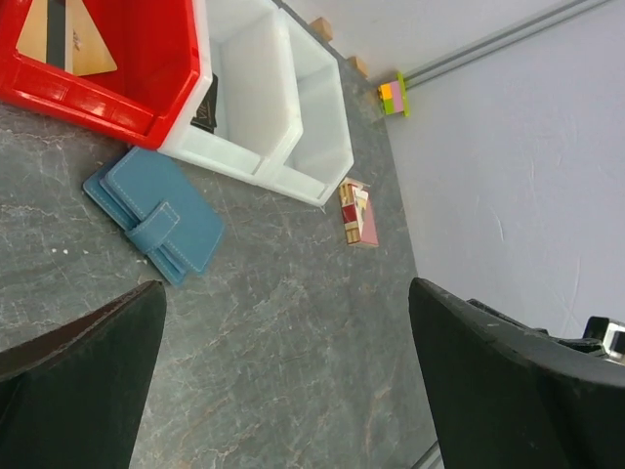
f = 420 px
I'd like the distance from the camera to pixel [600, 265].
74 centimetres.
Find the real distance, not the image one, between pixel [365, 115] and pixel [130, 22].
56 centimetres.
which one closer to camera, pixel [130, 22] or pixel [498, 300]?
Pixel [130, 22].
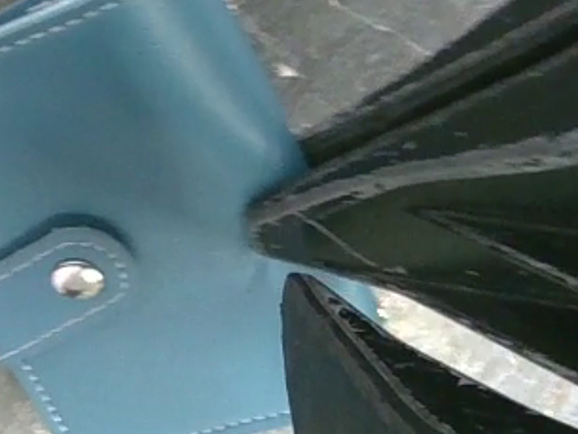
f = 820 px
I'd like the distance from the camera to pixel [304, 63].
19 centimetres.
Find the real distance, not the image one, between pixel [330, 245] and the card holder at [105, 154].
4 centimetres.
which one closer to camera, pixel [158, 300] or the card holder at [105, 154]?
The card holder at [105, 154].
